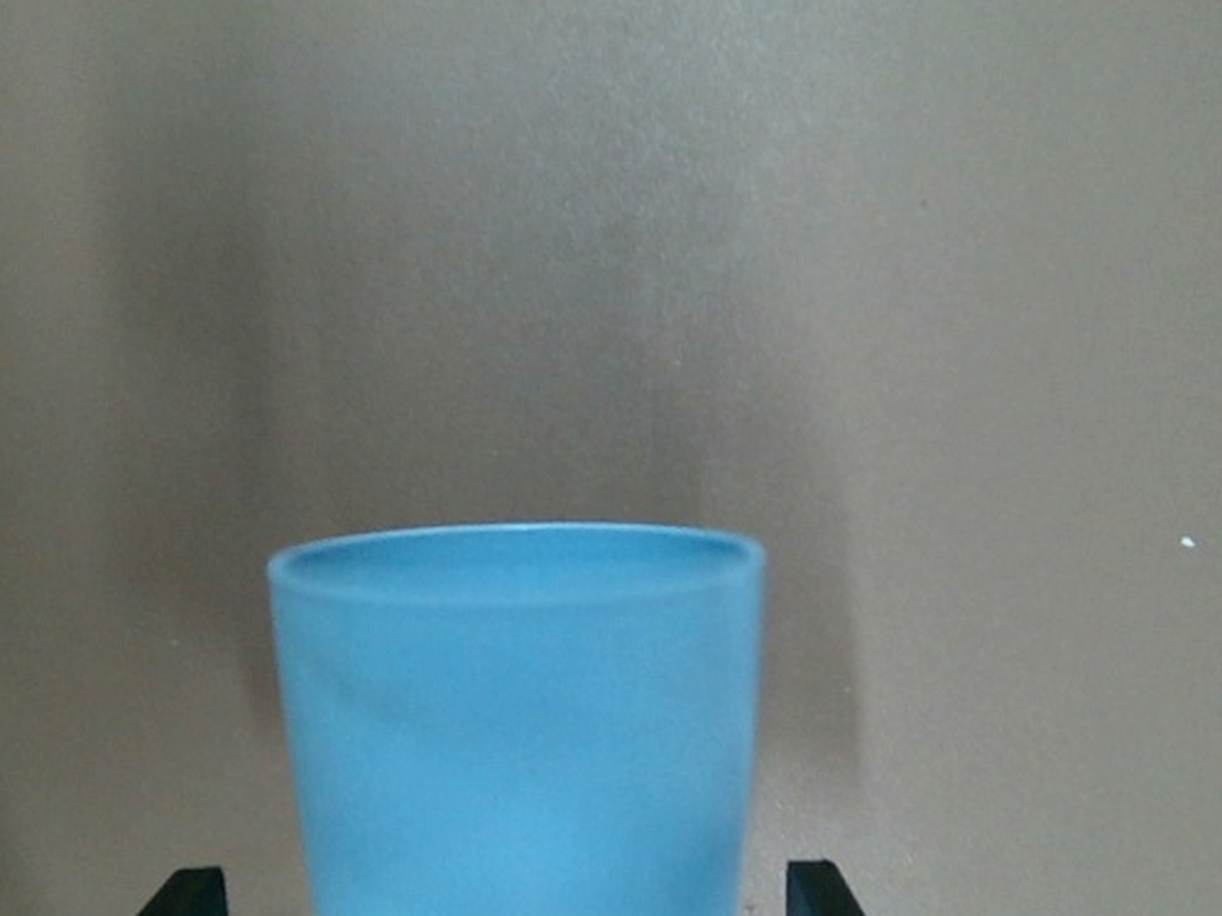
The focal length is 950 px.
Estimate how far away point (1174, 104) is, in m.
0.197
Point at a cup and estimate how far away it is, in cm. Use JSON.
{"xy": [520, 701], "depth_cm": 13.0}
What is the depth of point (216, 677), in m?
0.199
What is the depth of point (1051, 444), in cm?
19.4
